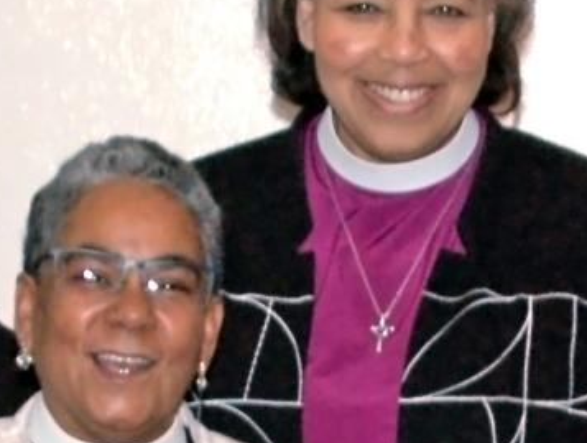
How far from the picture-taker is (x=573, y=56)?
3930 mm

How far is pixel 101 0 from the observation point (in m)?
3.95

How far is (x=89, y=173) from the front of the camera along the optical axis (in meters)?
2.82

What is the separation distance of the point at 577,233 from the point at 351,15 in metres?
0.42

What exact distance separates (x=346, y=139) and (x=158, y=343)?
57cm

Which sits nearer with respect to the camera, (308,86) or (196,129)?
(308,86)

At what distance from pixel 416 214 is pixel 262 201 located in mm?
217

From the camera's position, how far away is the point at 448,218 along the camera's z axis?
3.14 metres

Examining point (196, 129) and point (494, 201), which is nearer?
point (494, 201)

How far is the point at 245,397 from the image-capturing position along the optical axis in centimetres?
312

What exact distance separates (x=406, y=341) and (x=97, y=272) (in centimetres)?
50

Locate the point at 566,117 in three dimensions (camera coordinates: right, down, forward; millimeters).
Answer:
(460, -174, 3952)

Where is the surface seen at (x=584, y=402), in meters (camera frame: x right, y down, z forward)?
(0.38, 0.24, 3.08)

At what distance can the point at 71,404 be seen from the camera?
2772 mm

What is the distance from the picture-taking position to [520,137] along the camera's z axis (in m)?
3.22

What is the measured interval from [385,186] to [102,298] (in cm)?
56

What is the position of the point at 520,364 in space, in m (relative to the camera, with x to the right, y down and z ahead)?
(0.30, 0.19, 3.08)

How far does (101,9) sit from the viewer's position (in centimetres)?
395

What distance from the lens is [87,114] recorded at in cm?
398

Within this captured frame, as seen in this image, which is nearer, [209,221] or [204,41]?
[209,221]

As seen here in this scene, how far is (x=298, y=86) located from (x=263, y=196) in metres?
0.18
